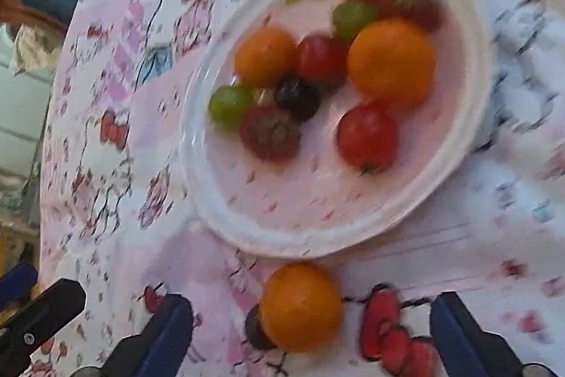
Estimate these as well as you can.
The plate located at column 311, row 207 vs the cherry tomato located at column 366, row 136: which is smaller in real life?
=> cherry tomato
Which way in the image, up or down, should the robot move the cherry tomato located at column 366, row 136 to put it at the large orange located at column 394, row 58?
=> up
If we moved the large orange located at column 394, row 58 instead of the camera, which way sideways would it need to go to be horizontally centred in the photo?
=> left
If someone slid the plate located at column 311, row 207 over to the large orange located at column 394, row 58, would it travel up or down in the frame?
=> up
